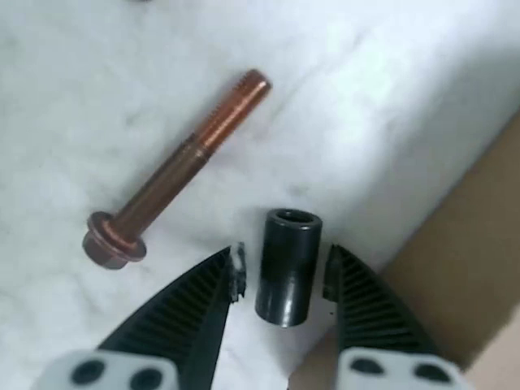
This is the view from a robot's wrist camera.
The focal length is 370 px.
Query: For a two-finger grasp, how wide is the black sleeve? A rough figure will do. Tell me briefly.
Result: 2 cm
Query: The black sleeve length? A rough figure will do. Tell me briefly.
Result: It's 4 cm long.
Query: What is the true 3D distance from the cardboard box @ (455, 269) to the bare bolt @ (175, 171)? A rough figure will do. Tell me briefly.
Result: It comes to 8 cm.
